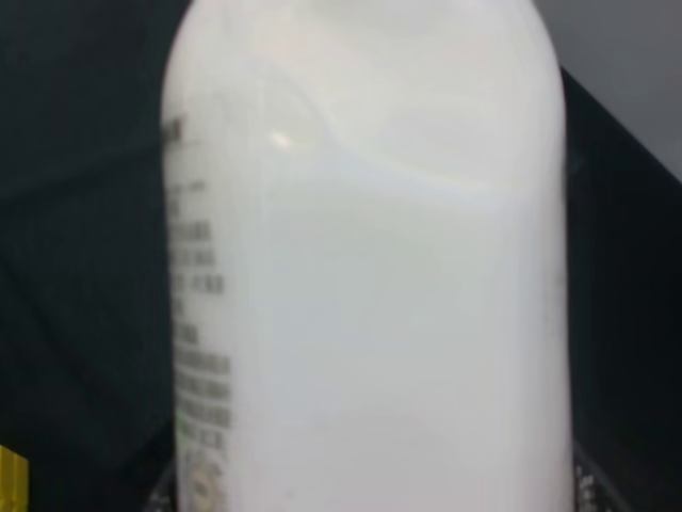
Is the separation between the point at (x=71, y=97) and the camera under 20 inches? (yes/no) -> Yes
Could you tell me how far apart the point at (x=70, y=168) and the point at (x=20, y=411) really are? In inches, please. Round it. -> 5 inches
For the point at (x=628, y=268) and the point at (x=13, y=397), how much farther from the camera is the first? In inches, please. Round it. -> 4 inches
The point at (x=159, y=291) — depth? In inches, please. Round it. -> 13 inches
